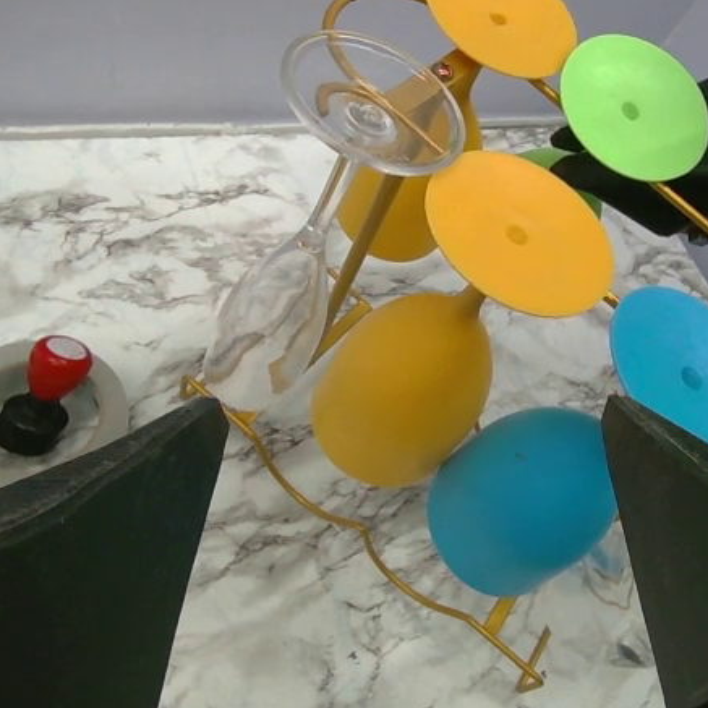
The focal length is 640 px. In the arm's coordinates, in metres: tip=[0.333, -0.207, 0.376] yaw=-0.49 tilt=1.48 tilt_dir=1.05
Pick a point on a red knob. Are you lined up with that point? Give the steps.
Red knob: pixel (60, 362)
Going straight down, the gripper lands at: (231, 637)
Offset right in the image ≈ -0.139 m
Offset up in the image ≈ 0.137 m
Image right, in the arm's axes = (cos(yaw), sin(yaw)) = (cos(-0.49), sin(-0.49)) = (0.882, -0.471)
Image up, in the arm's axes = (-sin(yaw), cos(yaw)) = (0.471, 0.882)
Move = offset right · image right + offset up · image up = -0.139 · (0.882, -0.471) + 0.137 · (0.471, 0.882) = (-0.058, 0.186) m
New position = tip + move = (0.333, -0.207) + (-0.058, 0.186) = (0.275, -0.021) m
Distance to move = √((-0.058)² + 0.186²) = 0.195 m
Lined up (within 0.02 m)? 0.195 ≥ 0.02, so no
